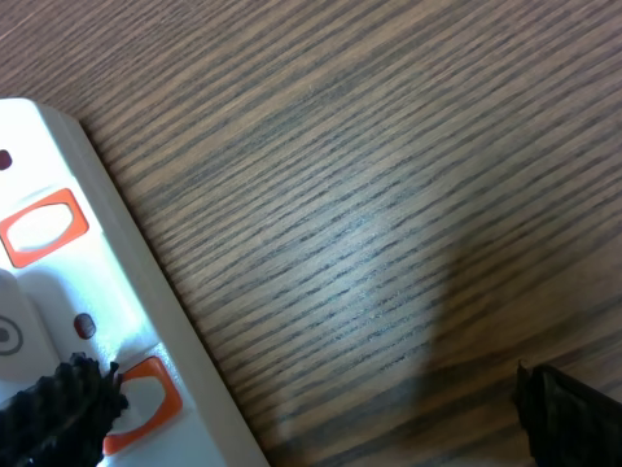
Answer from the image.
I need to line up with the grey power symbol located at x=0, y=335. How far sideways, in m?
left by 0.067
